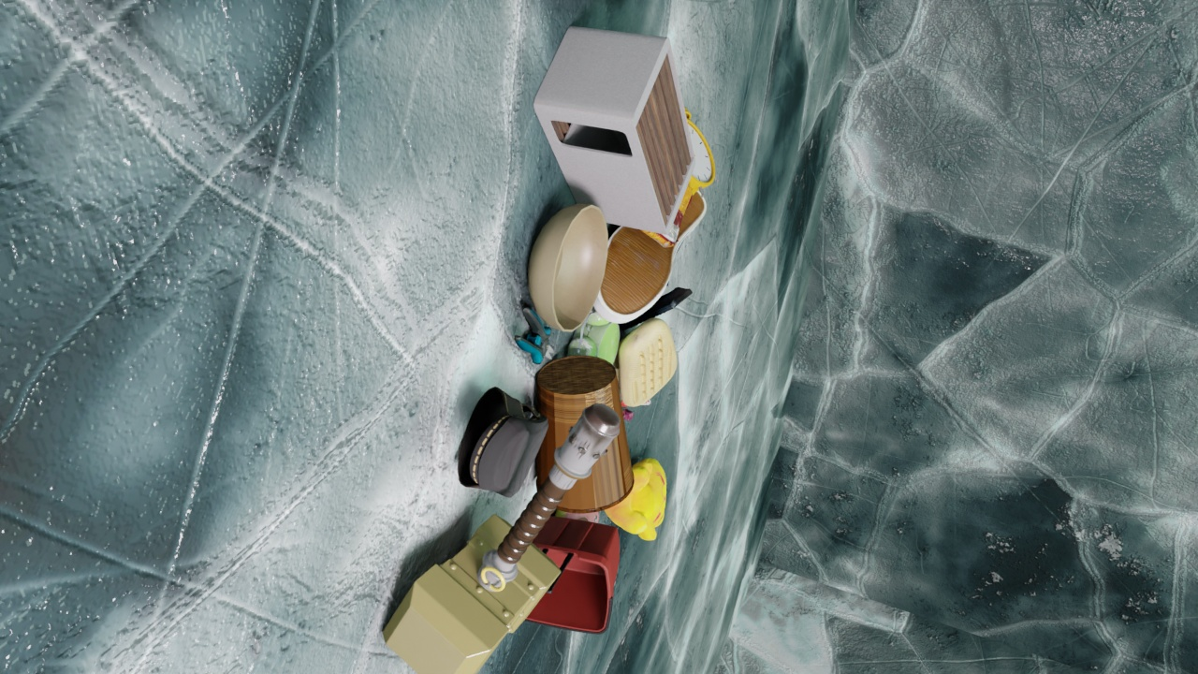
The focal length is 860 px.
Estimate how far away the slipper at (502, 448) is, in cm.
95.2
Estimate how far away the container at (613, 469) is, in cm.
111.4
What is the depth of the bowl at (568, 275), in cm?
101.7
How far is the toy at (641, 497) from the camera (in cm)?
151.0
